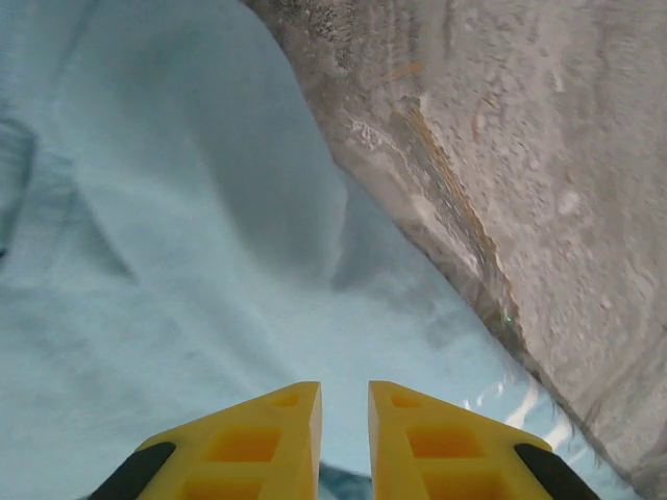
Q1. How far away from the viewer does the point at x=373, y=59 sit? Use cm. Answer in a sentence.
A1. Relative to the camera, the point at x=373, y=59 sits at a depth of 11.8 cm.

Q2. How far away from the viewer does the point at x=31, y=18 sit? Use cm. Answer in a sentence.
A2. Relative to the camera, the point at x=31, y=18 sits at a depth of 9.2 cm.

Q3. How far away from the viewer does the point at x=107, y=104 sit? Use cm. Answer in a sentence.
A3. Relative to the camera, the point at x=107, y=104 sits at a depth of 9.9 cm.

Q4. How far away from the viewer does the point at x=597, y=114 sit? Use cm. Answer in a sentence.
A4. Relative to the camera, the point at x=597, y=114 sits at a depth of 14.8 cm.

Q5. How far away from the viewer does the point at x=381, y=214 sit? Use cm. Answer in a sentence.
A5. Relative to the camera, the point at x=381, y=214 sits at a depth of 14.4 cm.

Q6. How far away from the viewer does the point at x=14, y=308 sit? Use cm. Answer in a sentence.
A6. Relative to the camera, the point at x=14, y=308 sits at a depth of 13.0 cm.

